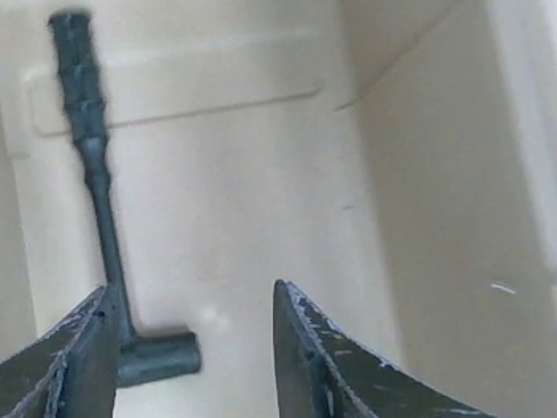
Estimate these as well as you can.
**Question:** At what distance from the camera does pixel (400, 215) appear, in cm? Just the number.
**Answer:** 31.5

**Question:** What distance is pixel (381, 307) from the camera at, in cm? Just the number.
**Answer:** 35.1

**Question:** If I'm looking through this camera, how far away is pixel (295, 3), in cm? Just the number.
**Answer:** 36.9

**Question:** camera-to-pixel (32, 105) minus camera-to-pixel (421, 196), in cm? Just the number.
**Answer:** 4.4

